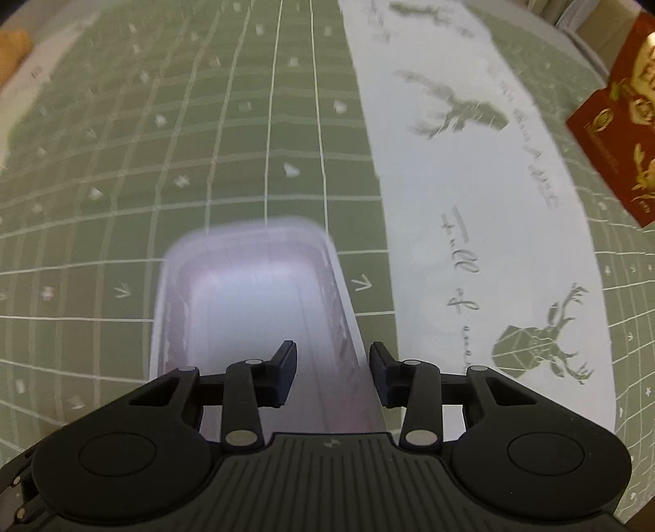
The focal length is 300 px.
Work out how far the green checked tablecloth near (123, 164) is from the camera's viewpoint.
0.244m

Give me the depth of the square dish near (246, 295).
0.199m

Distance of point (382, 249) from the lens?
0.257m

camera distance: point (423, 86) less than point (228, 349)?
No

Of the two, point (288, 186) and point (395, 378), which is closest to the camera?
Point (395, 378)

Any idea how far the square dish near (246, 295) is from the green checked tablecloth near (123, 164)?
0.207m

